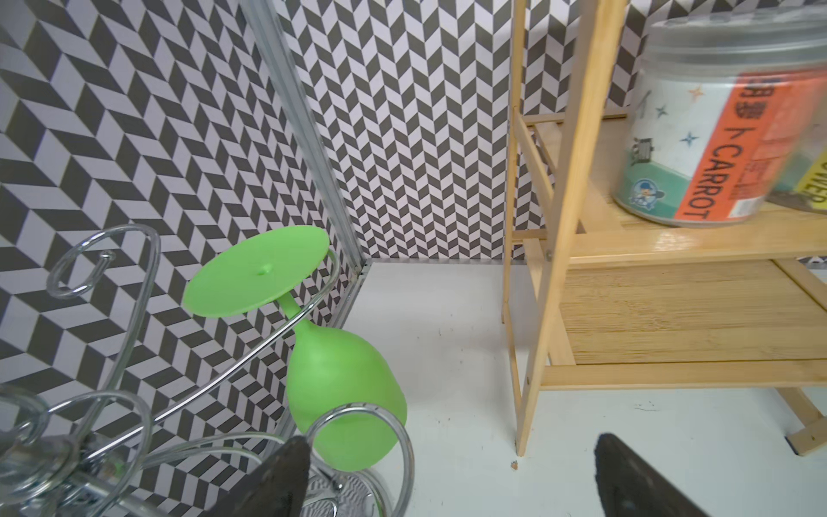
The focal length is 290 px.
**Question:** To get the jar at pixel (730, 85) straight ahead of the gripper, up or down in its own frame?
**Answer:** up

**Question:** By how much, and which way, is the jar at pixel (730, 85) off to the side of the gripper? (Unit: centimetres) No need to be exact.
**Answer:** 12 centimetres to the right

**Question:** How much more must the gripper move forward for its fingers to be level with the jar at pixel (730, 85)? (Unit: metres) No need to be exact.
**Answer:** 0.08 metres

